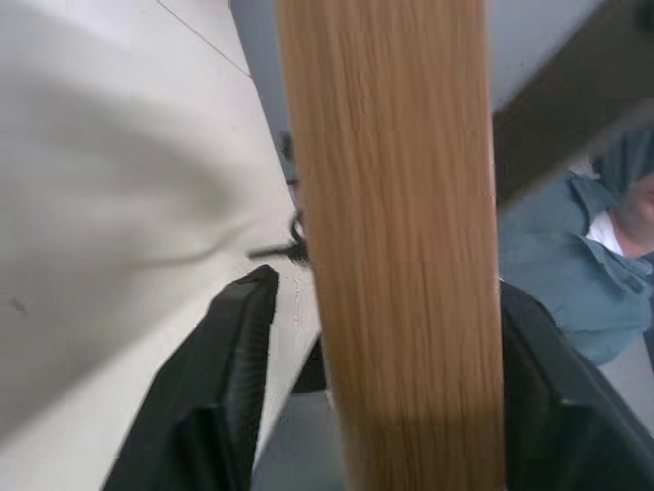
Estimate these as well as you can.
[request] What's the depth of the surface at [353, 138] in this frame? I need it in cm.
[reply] 6.4 cm
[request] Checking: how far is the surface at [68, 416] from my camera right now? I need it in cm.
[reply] 15.4 cm
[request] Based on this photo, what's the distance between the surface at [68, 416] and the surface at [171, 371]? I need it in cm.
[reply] 12.3 cm
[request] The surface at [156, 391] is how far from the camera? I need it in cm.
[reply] 6.4 cm
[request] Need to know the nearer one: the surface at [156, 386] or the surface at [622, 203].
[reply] the surface at [156, 386]
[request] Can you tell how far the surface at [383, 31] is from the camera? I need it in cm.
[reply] 6.1 cm
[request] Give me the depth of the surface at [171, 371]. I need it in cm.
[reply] 6.7 cm
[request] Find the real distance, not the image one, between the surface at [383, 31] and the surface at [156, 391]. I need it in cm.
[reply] 6.7 cm
